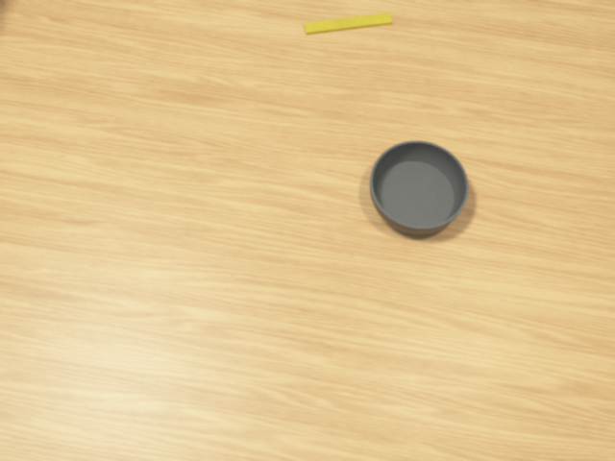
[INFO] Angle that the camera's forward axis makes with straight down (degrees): 23 degrees
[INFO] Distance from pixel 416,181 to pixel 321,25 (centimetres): 22 cm
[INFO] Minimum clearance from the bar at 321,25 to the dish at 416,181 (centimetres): 17 cm
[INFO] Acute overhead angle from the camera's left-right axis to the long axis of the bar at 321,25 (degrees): 9 degrees
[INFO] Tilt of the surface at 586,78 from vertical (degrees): 90 degrees
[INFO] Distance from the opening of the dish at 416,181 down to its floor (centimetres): 3 cm
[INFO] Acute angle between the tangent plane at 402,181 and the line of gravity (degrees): 90 degrees
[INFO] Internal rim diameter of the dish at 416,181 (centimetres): 9 cm
